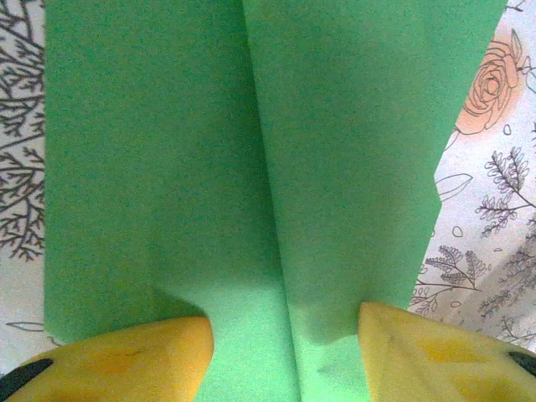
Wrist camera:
Q1. What three-part shift, in the hand's frame, reaches the green paper located at (162, 126) in mm? Use signs: + is right and up and forward.
A1. (-24, +57, -3)

